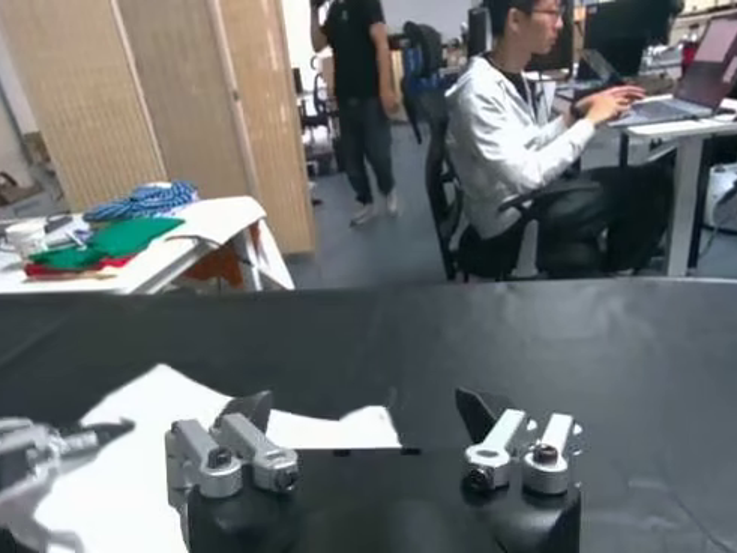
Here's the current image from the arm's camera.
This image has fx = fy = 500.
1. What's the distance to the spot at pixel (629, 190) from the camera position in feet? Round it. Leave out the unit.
5
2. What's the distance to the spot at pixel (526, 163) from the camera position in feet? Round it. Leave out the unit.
5
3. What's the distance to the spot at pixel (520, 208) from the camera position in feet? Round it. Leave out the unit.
5
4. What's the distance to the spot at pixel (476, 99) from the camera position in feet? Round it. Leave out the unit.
5
